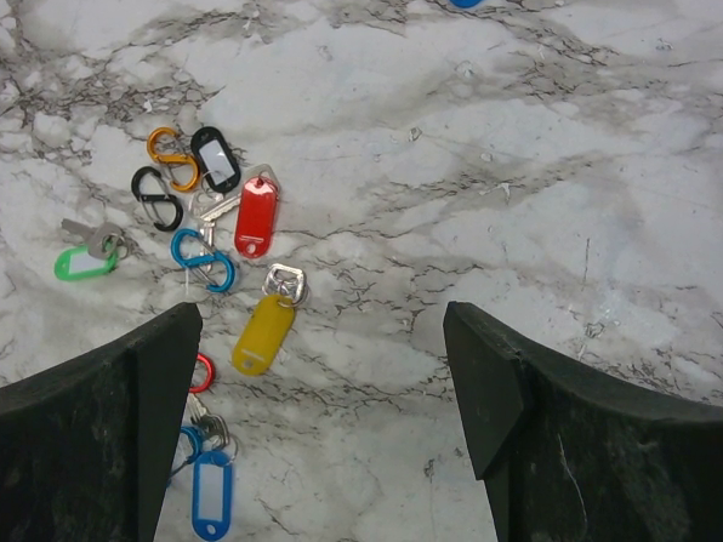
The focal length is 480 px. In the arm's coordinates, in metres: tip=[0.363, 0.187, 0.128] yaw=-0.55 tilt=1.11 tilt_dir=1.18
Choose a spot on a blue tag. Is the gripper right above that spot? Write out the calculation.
Blue tag: pixel (211, 496)
Spot straight below the gripper: (389, 328)
Gap right in the image ≈ -0.103 m
Gap up in the image ≈ -0.092 m
Image right, in the arm's axes = (cos(yaw), sin(yaw)) = (cos(-0.55), sin(-0.55)) = (0.853, -0.523)
Image up, in the arm's axes = (-sin(yaw), cos(yaw)) = (0.523, 0.853)
Move = gap right × image right + gap up × image up = -0.103 × (0.853, -0.523) + (-0.092) × (0.523, 0.853) = (-0.136, -0.025) m
Target = tip + move = (0.363, 0.187) + (-0.136, -0.025) = (0.227, 0.162) m
Length of the move = √((-0.136)² + (-0.025)²) = 0.138 m
Lined up (within 0.02 m)? 0.138 ≥ 0.02, so no
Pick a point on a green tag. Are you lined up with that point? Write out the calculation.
Green tag: pixel (84, 262)
Spot straight below the gripper: (389, 328)
Gap right in the image ≈ -0.201 m
Gap up in the image ≈ 0.045 m
Image right, in the arm's axes = (cos(yaw), sin(yaw)) = (cos(-0.55), sin(-0.55)) = (0.853, -0.523)
Image up, in the arm's axes = (-sin(yaw), cos(yaw)) = (0.523, 0.853)
Move = gap right × image right + gap up × image up = -0.201 × (0.853, -0.523) + 0.045 × (0.523, 0.853) = (-0.148, 0.144) m
Target = tip + move = (0.363, 0.187) + (-0.148, 0.144) = (0.215, 0.331) m
Length of the move = √((-0.148)² + 0.144²) = 0.206 m
Lined up (within 0.02 m)? 0.206 ≥ 0.02, so no
